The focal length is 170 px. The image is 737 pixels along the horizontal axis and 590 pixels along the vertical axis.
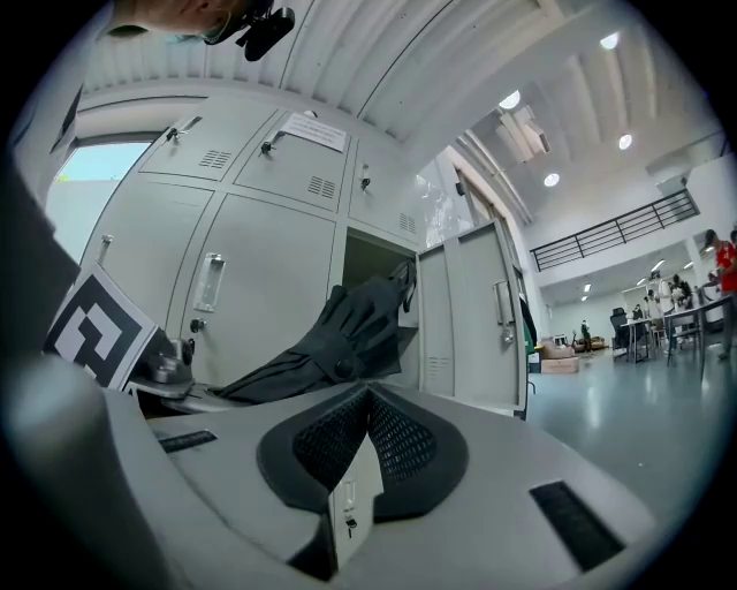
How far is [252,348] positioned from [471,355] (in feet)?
1.440

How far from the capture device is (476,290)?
36.9 cm

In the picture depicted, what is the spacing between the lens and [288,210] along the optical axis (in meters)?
0.351

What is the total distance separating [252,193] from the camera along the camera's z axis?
31.5 cm

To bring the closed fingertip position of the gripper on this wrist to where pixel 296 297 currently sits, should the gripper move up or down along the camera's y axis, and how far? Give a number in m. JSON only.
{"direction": "up", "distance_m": 0.044}

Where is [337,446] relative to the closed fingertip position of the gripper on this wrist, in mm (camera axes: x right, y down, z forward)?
(-9, 25, -36)

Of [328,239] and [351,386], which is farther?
[328,239]

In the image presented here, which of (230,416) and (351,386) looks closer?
(230,416)

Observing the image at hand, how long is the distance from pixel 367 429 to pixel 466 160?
4.842m

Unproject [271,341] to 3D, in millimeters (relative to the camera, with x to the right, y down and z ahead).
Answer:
(-174, 86, 281)

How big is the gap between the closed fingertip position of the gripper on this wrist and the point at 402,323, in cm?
41.9

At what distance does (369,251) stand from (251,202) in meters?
0.344

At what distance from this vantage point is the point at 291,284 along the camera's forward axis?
0.323 m

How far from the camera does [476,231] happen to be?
1.250 ft

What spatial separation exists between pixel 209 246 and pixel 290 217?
179 mm

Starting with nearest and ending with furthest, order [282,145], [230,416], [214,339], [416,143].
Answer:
[230,416] < [214,339] < [282,145] < [416,143]

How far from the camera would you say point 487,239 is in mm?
362

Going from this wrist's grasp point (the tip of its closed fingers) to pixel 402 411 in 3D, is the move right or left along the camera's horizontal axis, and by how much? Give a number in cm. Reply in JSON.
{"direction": "right", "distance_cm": 2.3}

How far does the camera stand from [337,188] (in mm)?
435

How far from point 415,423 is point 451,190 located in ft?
8.237

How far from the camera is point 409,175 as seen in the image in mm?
644

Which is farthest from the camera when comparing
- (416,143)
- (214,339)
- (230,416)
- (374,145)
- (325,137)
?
(416,143)

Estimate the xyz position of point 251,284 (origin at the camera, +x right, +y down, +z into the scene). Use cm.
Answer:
(-21.5, -1.7, 28.4)

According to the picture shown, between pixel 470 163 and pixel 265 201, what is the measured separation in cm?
473.1

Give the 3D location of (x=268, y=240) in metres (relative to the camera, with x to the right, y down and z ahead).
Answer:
(-0.202, -0.107, 0.316)

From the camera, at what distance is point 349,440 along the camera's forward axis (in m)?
0.080

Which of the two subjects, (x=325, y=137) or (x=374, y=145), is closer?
(x=325, y=137)
